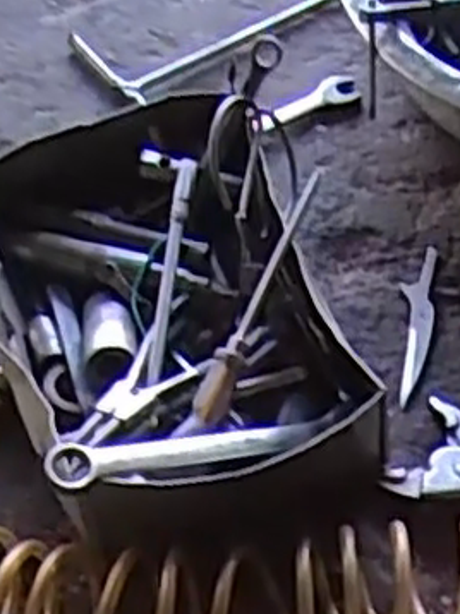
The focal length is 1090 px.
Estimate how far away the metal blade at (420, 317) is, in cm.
79.6
